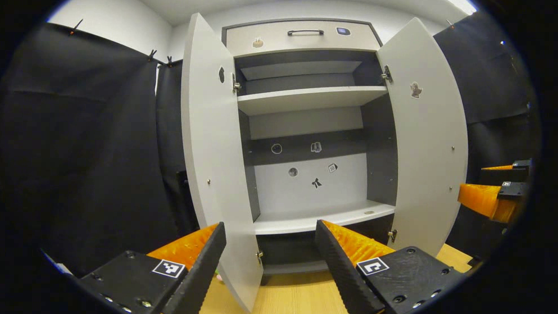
1. Give me the range from the camera to the dark handle at (x=305, y=32). (in cm)
19.4 cm
2. Give me the range from the camera to the spot at (x=230, y=145). (in cm)
18.7 cm
3. Give me the range from the camera to the grey double-door shoe cabinet at (x=308, y=99). (in cm)
23.7 cm
4. Give me the range from the camera to the spot at (x=357, y=155). (in cm)
32.4 cm
5. Give me the range from the camera to the spot at (x=145, y=139). (in cm)
38.1 cm
6. Give me the range from the camera to the spot at (x=230, y=58). (in cm)
19.4 cm
7. Need depth of the spot at (x=162, y=117) from the camera. (in cm)
43.9 cm
